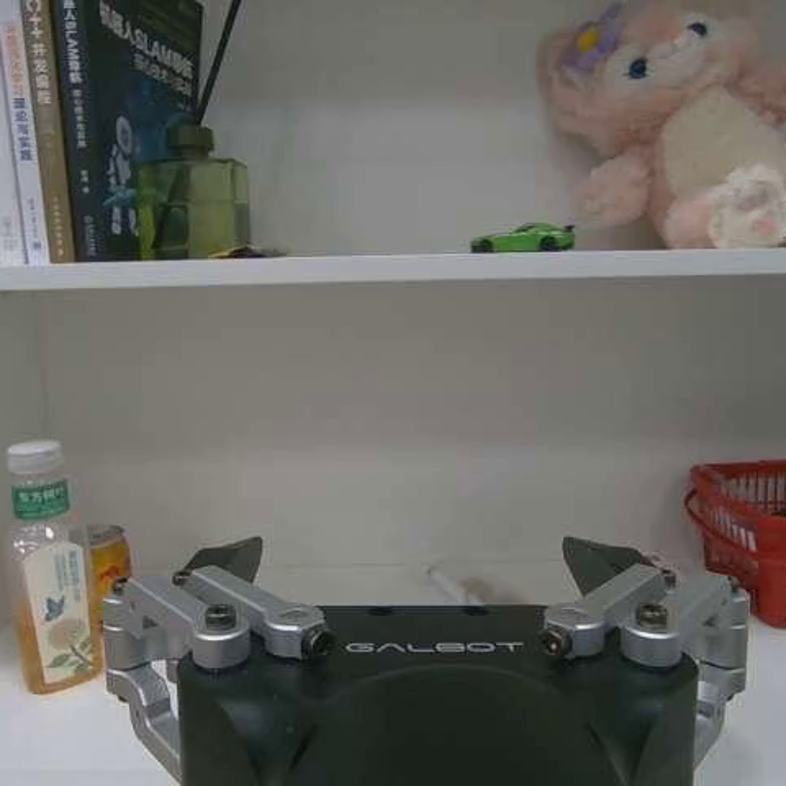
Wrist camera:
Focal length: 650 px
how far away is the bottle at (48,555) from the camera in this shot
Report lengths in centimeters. About 51.0 centimeters.
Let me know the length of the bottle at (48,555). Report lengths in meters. Looks like 0.204 meters.
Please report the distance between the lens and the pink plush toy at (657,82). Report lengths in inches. The camera is 22.4 inches from the pink plush toy at (657,82).
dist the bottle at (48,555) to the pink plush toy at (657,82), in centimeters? That's roughly 65.6 centimeters.
